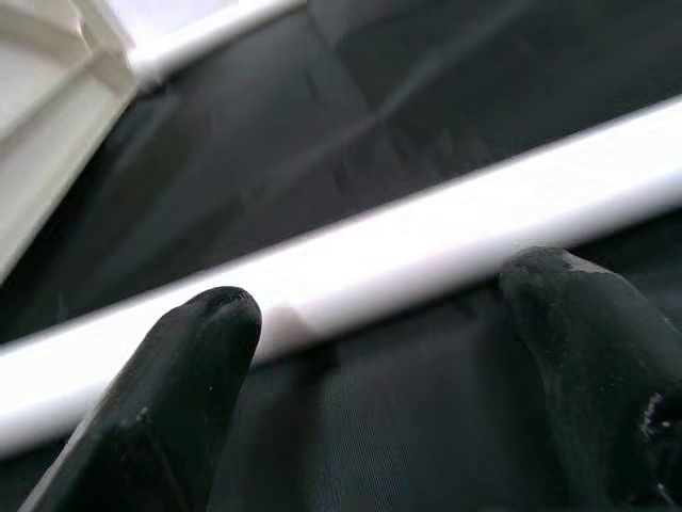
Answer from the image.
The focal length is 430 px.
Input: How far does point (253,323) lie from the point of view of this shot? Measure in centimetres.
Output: 9.6 cm
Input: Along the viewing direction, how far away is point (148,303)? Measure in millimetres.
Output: 132 mm
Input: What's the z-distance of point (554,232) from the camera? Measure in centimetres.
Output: 11.3 cm
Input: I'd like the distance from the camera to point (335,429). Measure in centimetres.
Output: 11.0 cm
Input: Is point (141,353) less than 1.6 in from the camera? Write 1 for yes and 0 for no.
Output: 0
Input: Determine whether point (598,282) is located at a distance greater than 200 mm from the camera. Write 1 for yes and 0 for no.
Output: 0
